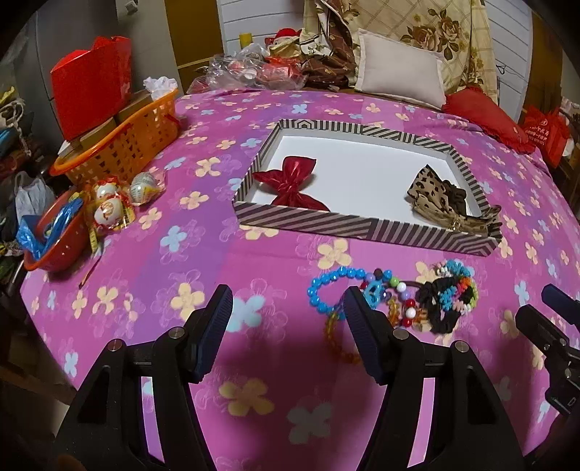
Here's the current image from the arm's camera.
Tell me the distance from the viewpoint to point (258, 215).
1: 238 millimeters
2: 138 millimeters
Answer: 1
Tell me the distance from the viewpoint to point (143, 269).
1: 464 millimeters
2: 229 millimeters
3: 941 millimeters
4: 1908 millimeters
Answer: 2
Tell me the distance from the viewpoint to point (288, 254).
1: 129 millimeters
2: 72 millimeters
3: 231 millimeters
4: 416 millimeters
Answer: 3
Tell me the distance from the viewpoint to point (258, 97).
1: 1024 millimeters
2: 598 millimeters
3: 350 millimeters
Answer: 2
Tell me the distance from the viewpoint to point (172, 399).
1: 46 millimeters
2: 74 millimeters
Answer: 1
Tell me the distance from the viewpoint to point (266, 290).
1: 310 millimeters
2: 207 millimeters
3: 138 millimeters
4: 464 millimeters
Answer: 2
